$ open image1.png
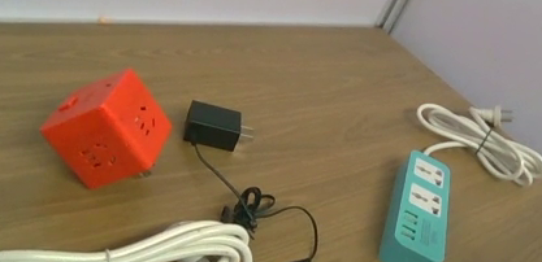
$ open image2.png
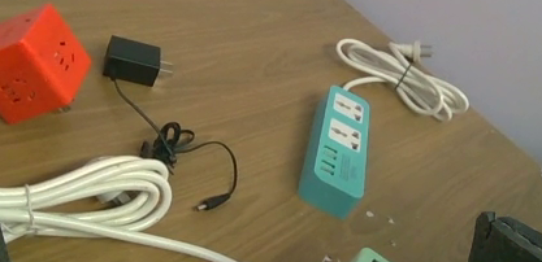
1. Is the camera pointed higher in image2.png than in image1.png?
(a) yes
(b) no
b
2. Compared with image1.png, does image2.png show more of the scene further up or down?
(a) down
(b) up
a
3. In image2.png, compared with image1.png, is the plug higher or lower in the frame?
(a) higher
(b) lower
a
